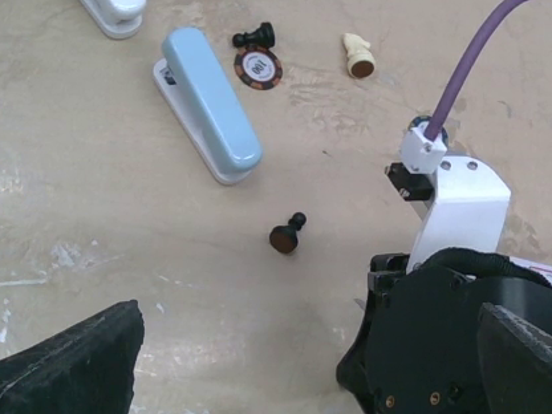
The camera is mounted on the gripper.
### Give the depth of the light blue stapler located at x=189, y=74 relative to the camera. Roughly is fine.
375 mm

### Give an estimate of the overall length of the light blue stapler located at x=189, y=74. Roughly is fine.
104 mm

